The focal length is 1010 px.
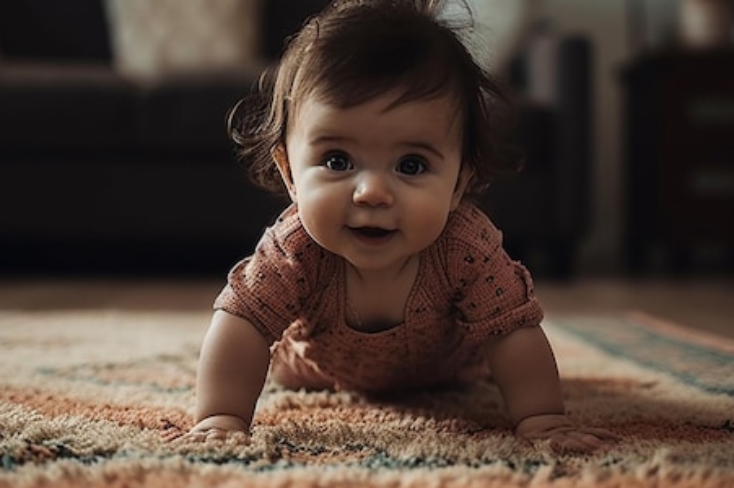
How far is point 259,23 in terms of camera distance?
2.82 metres

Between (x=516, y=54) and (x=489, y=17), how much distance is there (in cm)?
19

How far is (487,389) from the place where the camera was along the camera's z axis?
3.22ft

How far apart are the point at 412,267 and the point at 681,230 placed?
203 cm

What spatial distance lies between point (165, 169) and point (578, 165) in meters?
0.95

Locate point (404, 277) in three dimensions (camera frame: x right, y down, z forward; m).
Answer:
(0.03, 0.03, 0.83)

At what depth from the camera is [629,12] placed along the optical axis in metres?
3.27

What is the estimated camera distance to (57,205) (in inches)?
90.0

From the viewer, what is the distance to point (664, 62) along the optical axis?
107 inches

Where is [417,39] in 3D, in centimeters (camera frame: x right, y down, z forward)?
(4, -15, 74)

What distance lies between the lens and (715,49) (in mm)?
2725

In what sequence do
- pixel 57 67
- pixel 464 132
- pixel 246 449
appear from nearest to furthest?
pixel 246 449
pixel 464 132
pixel 57 67

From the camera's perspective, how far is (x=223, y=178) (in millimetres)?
2301

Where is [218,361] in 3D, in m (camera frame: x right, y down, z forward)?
(-0.11, 0.09, 0.76)

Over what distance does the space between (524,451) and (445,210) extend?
0.62 feet

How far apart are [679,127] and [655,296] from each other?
78 centimetres

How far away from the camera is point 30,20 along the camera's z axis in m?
2.85

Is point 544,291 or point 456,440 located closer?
point 456,440

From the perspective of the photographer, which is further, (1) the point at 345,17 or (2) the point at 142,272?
(2) the point at 142,272

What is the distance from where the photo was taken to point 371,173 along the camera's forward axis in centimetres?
73

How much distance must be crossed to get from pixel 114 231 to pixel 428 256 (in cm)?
161

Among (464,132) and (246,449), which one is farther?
(464,132)

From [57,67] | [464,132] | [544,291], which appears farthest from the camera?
[57,67]
